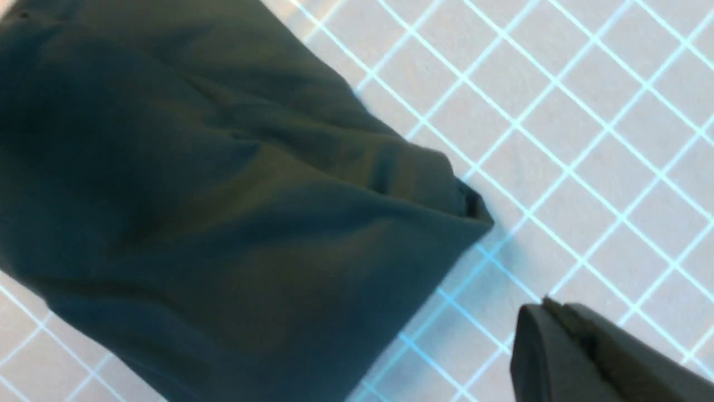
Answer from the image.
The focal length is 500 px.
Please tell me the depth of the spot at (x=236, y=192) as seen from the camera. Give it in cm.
31.8 cm
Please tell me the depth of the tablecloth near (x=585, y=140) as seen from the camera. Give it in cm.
35.0 cm
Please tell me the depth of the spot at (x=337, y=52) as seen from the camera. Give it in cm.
35.4 cm
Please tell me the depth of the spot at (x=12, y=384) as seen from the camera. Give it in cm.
34.0 cm
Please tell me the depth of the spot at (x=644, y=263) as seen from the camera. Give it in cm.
34.4 cm
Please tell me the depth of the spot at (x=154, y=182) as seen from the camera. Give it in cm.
32.1 cm
